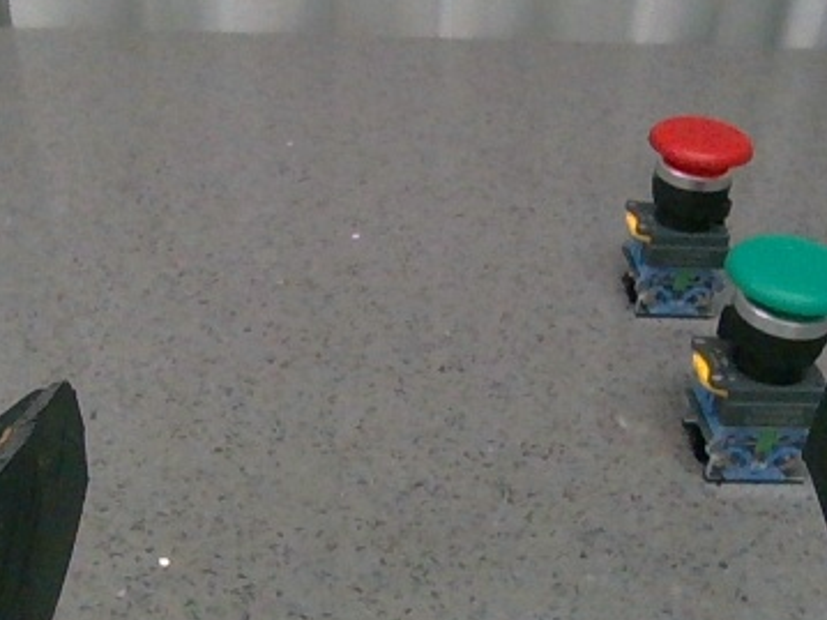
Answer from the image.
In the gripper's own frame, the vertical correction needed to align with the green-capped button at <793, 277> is 8.1cm down.
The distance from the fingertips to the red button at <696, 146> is 27.3cm.
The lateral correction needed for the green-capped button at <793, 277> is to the right.
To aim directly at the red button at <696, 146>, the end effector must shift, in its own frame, down.
